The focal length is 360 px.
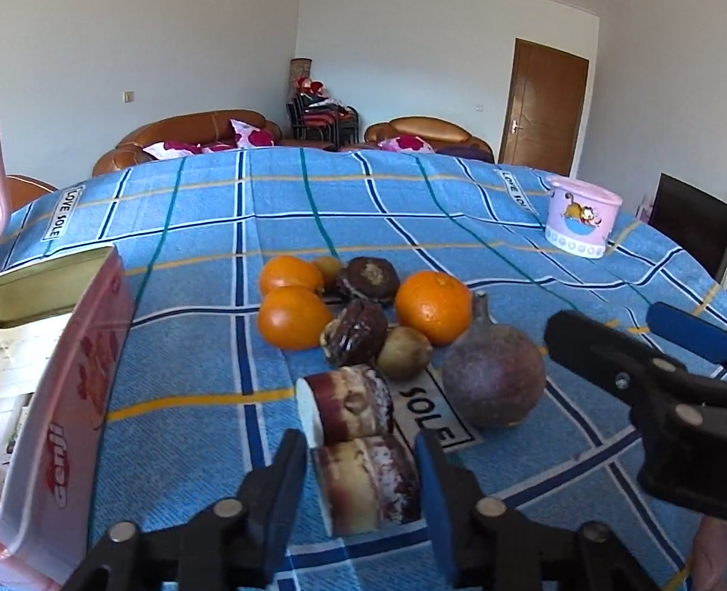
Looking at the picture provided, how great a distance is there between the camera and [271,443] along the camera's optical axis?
0.134 metres

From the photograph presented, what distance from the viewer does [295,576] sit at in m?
0.087

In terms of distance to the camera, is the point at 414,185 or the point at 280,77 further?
the point at 280,77

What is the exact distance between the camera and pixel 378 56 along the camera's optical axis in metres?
3.589

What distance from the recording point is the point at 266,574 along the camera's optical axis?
0.184ft

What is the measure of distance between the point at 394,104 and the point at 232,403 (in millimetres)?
4342

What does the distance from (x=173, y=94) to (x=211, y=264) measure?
304.3cm

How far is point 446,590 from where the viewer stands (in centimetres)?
8.5

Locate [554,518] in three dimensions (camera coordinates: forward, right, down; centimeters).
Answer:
(10.8, 7.8, 8.5)

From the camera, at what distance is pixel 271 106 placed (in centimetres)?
364.5

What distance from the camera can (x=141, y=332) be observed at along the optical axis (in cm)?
19.1

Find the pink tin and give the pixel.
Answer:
[45, 416]

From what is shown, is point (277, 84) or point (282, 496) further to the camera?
point (277, 84)

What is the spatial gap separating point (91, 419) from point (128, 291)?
0.347 feet

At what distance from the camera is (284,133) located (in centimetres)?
374.5

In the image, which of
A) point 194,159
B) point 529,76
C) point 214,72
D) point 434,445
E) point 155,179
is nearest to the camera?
point 434,445

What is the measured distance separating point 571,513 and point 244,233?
1.052 feet

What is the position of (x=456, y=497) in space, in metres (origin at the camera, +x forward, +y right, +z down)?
(0.075, 0.023, 0.048)
